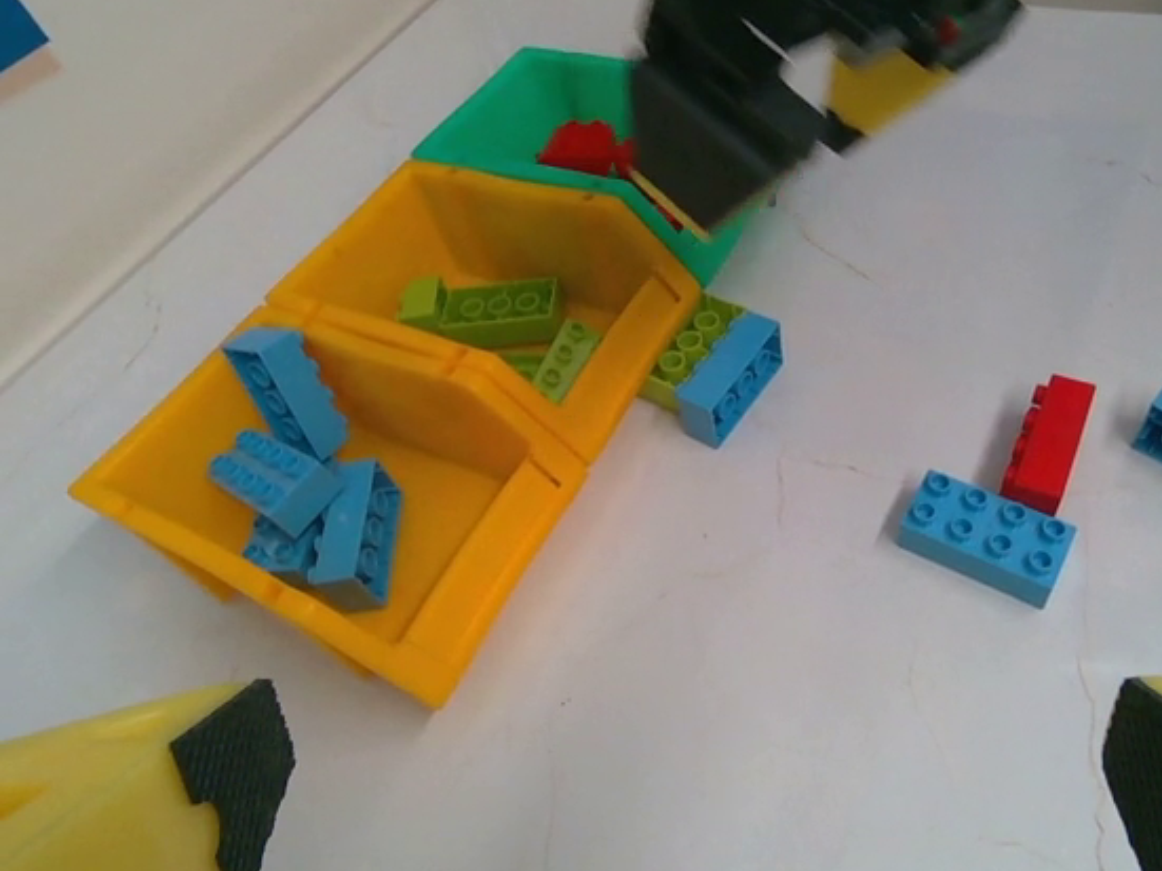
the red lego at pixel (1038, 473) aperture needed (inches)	0.9
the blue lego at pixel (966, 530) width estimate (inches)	1.4
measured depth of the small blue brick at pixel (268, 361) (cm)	36.4
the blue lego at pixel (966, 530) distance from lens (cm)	33.9
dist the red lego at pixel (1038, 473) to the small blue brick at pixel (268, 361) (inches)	13.1
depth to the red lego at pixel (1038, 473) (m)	0.338
